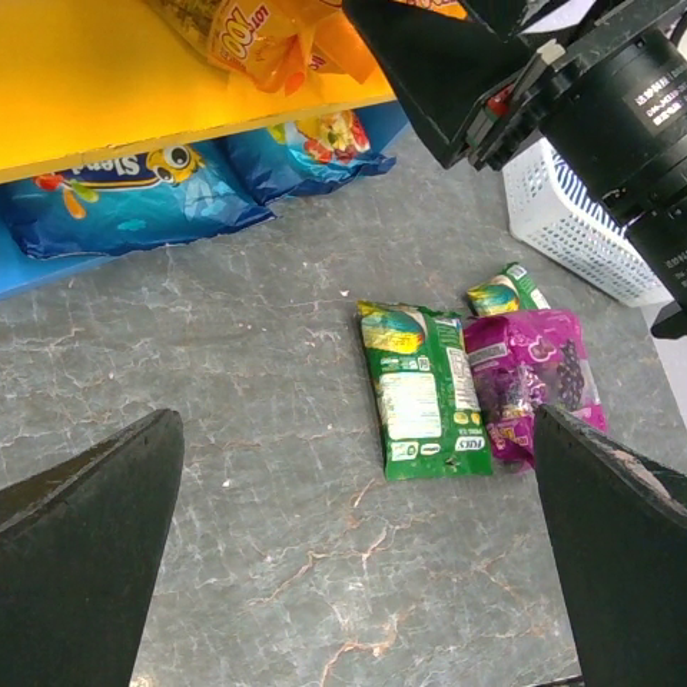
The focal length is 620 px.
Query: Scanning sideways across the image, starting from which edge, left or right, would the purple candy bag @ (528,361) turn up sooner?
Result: Right
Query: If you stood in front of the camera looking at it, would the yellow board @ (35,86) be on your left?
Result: No
